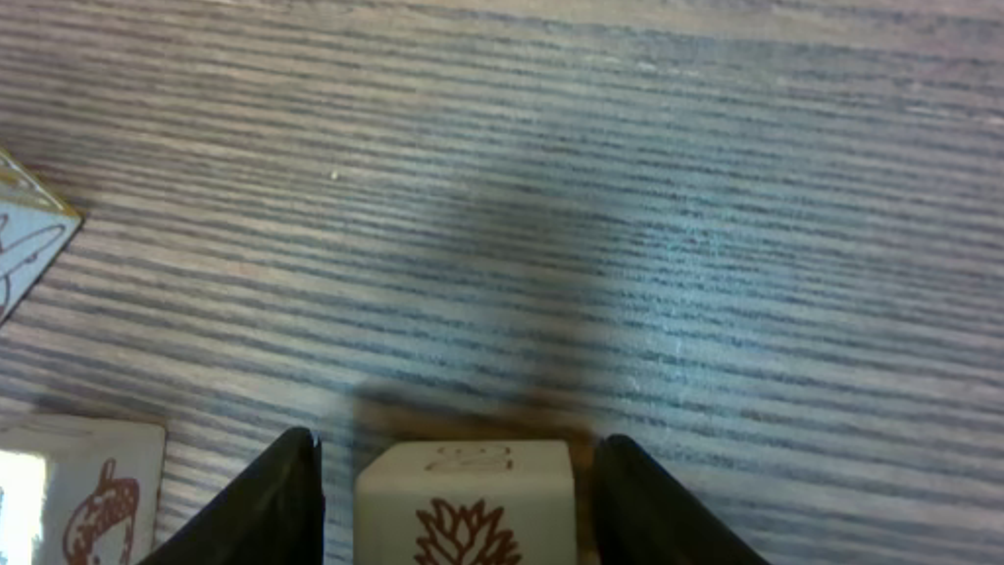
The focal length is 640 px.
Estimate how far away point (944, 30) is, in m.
0.119
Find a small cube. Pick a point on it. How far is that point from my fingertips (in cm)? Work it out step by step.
Where the fingertips would meet: at (471, 466), depth ≈ 9.5 cm
Small cube: at (463, 501), depth ≈ 8.4 cm
Ahead = object depth − fingertip depth = 8.4 − 9.5 = -1.1 cm
Right of the fingertips ≈ -0.1 cm
Down from the fingertips ≈ 0.1 cm
Distance = √(ahead² + right² + down²) = √((-1.1)² + (-0.1)² + 0.1²) = 1.1 cm
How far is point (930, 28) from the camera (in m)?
0.119
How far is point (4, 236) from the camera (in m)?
0.114
